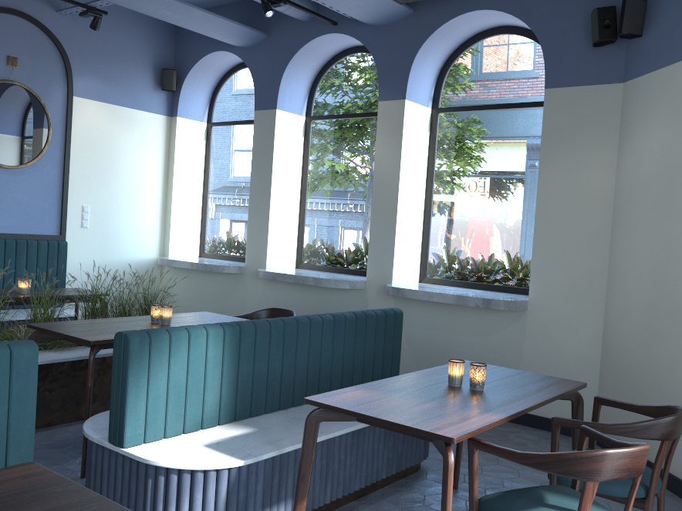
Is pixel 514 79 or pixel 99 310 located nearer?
pixel 99 310

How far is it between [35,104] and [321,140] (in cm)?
293

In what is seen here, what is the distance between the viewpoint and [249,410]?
3.53 meters

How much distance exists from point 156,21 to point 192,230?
2490 mm

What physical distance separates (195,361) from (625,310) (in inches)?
124

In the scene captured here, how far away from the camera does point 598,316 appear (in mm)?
5152

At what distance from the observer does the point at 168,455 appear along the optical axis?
9.49ft

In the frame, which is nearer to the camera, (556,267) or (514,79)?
(556,267)

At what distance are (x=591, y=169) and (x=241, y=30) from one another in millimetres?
3797

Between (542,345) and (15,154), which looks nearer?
(542,345)

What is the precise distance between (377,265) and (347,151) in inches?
58.7

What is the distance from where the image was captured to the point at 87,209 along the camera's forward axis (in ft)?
24.3

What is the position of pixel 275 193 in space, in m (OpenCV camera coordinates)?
(-0.69, -0.66, 7.26)

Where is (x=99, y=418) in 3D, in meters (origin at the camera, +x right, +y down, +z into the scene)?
(-1.19, 0.80, 3.35)

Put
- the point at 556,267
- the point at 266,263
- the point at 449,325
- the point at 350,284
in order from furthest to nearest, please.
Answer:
the point at 266,263
the point at 350,284
the point at 449,325
the point at 556,267

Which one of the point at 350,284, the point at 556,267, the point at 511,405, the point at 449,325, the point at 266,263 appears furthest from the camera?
the point at 266,263

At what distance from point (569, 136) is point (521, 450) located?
239 centimetres

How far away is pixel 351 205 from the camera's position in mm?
7179

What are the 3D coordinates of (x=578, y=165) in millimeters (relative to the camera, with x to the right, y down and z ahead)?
(1815, -691, 5258)

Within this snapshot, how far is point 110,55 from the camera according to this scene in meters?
7.50

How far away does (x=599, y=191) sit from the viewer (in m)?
5.16

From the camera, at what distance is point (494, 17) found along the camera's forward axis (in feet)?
19.4

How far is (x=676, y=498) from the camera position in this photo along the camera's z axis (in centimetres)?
409
